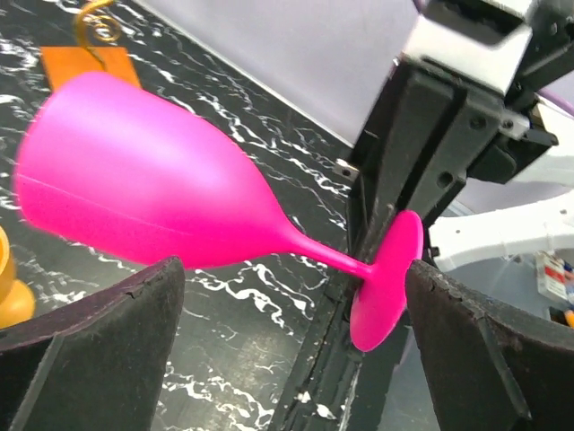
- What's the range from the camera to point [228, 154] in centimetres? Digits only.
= 17.2
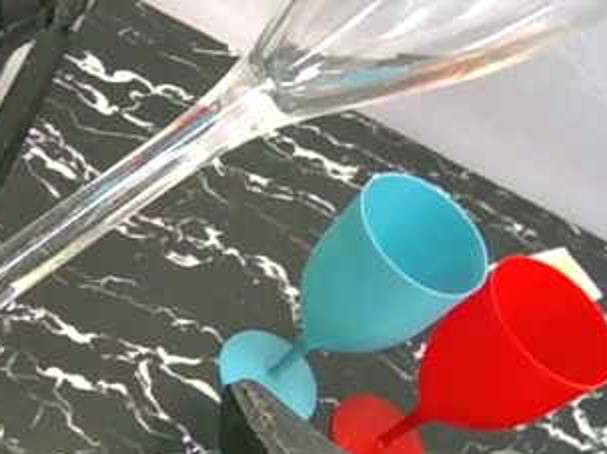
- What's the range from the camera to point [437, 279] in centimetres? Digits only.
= 51.8
